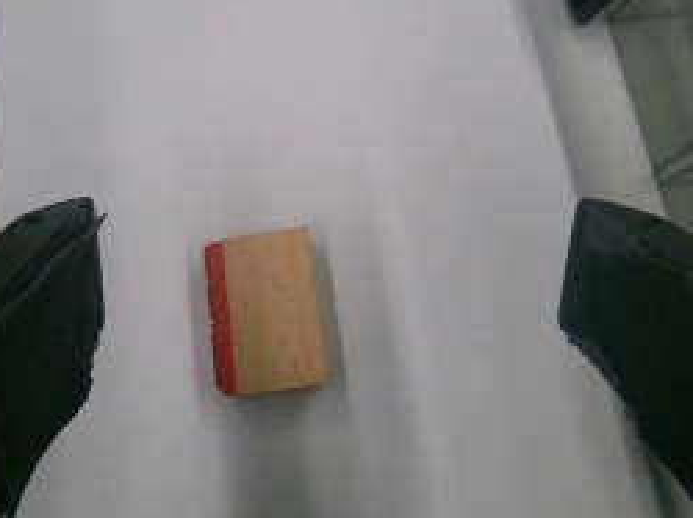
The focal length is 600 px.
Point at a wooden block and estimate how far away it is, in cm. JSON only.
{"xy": [264, 306], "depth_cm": 13.4}
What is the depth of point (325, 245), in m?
0.16
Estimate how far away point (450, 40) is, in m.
0.17
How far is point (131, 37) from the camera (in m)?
0.18
